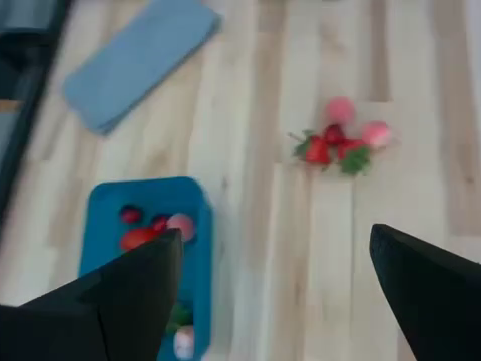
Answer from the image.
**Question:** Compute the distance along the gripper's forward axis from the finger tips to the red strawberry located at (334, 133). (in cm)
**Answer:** 26.3 cm

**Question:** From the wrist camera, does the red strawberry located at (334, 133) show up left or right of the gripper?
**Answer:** Right

